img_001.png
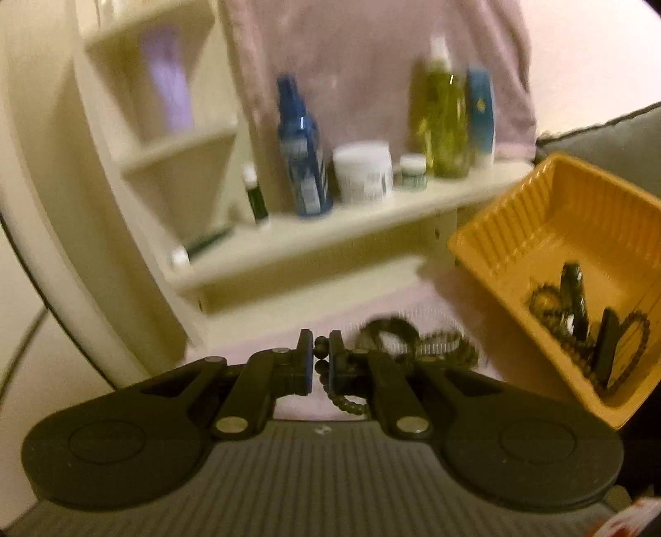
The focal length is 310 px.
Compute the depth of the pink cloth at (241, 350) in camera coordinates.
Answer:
~31.8cm
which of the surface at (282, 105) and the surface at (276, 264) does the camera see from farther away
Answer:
The surface at (276, 264)
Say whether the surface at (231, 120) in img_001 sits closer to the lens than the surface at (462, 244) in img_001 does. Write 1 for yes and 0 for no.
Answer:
1
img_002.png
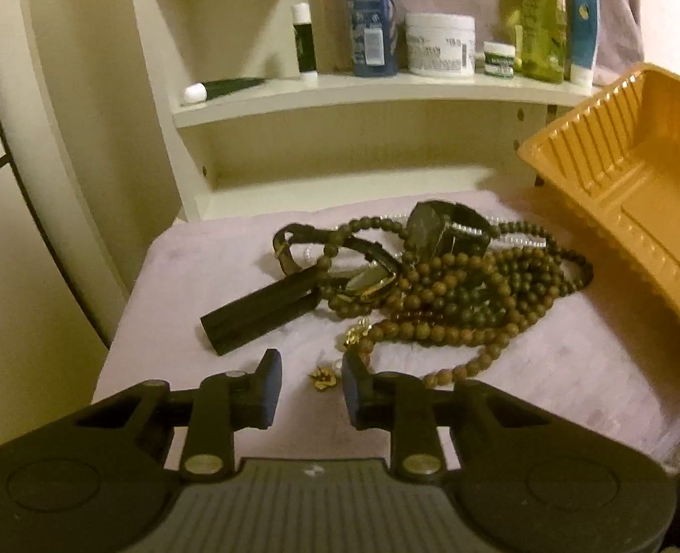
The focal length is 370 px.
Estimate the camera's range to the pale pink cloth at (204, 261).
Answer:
~25.3cm
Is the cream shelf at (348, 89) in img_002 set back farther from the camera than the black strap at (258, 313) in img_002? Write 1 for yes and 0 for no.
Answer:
1
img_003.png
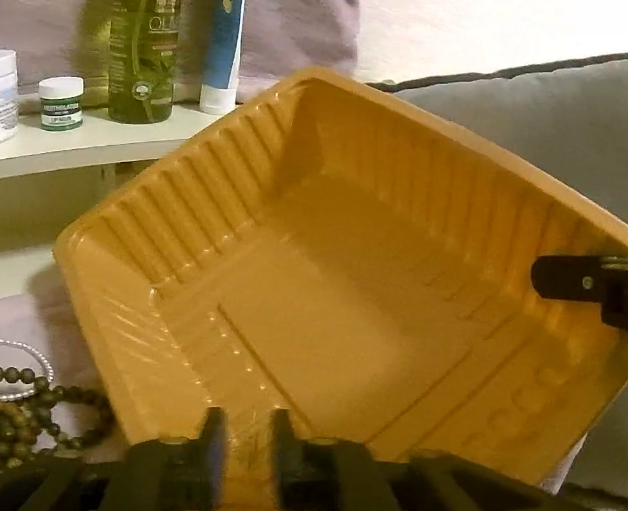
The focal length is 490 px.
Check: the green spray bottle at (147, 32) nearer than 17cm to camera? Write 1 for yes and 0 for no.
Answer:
0
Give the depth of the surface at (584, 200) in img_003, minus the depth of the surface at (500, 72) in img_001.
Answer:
-13.5cm
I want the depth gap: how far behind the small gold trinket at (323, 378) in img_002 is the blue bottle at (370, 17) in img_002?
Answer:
~7.3cm
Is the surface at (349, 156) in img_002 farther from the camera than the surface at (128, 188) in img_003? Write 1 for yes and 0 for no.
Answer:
1
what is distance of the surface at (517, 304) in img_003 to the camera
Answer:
~23.6cm
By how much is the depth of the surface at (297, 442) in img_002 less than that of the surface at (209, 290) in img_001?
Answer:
25.7cm
